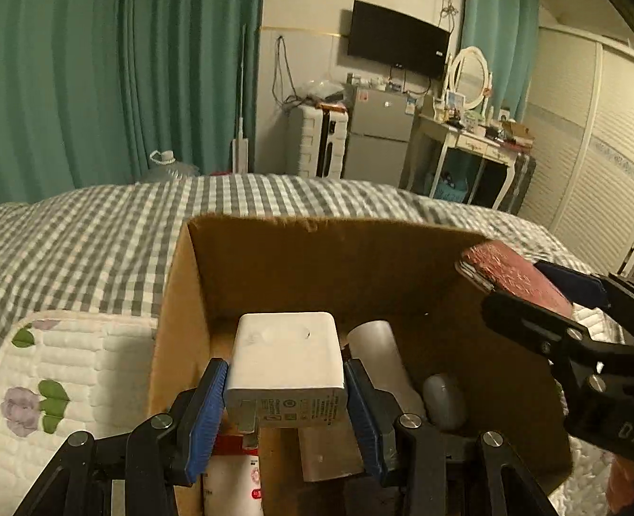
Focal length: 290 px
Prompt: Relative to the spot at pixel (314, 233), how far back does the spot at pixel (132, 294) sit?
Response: Around 4.1 centimetres.

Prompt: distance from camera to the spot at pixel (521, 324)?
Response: Around 9.9 centimetres.

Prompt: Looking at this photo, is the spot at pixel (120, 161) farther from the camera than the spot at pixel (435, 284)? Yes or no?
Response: Yes.

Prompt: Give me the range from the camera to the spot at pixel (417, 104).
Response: Around 183.6 centimetres.

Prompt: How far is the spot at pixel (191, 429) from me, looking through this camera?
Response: Around 6.5 centimetres.

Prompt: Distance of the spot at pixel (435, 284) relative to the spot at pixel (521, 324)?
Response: Around 14.3 centimetres.

